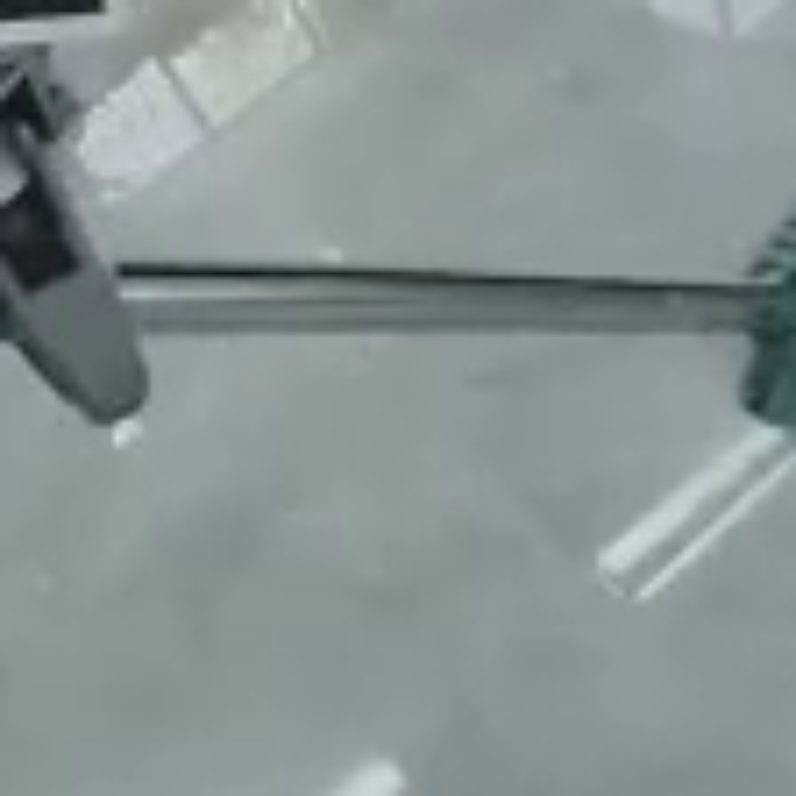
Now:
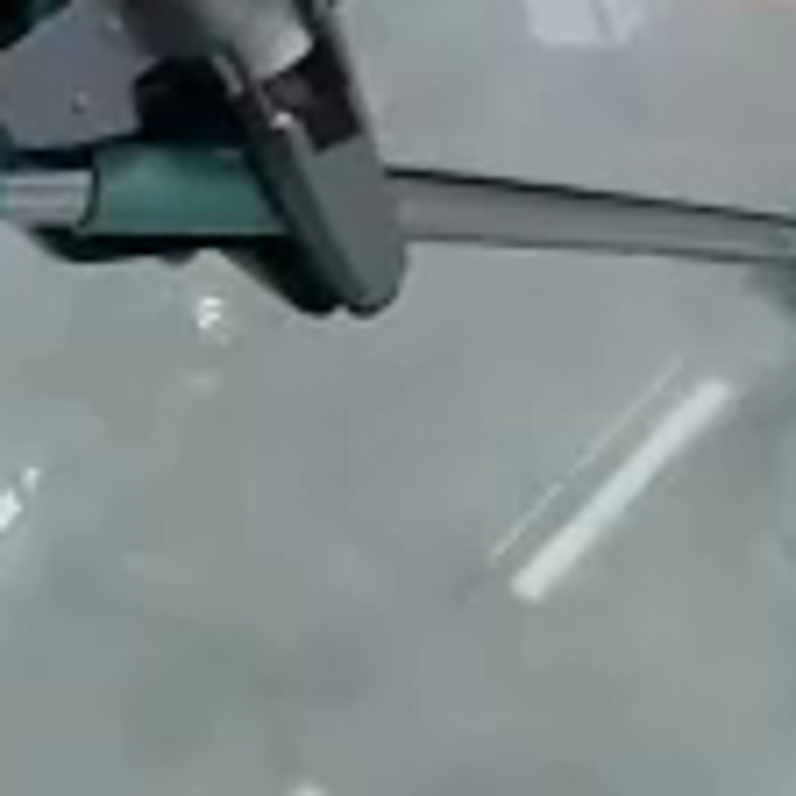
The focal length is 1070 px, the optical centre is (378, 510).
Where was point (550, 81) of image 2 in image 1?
[723, 61]
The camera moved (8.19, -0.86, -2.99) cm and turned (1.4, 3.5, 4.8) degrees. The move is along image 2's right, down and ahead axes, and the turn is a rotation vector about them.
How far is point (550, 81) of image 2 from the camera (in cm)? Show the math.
Match in image 1: (723, 61)
Lens distortion: too large to triangulate
Depth by eye ≈ 109.8 cm
